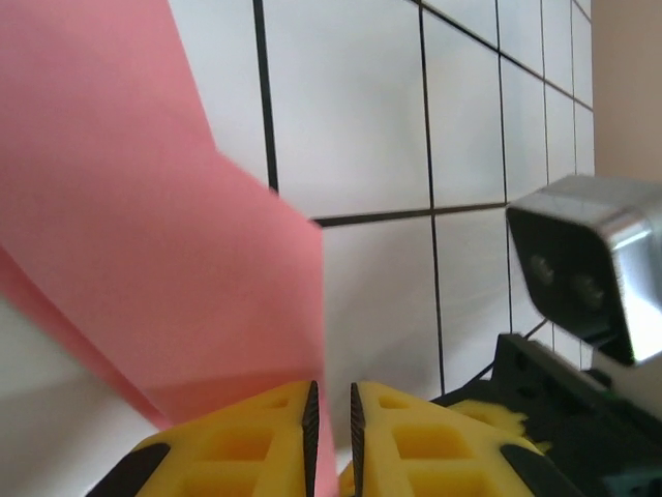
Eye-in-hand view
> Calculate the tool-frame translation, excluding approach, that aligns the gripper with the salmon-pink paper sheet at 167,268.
4.2 centimetres left, 2.4 centimetres up.
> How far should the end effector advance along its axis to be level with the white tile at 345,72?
Roughly 10.1 centimetres.
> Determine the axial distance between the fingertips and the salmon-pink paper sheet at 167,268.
Roughly 1.9 centimetres.
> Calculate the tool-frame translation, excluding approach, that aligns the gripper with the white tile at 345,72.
0.4 centimetres right, 6.4 centimetres up.
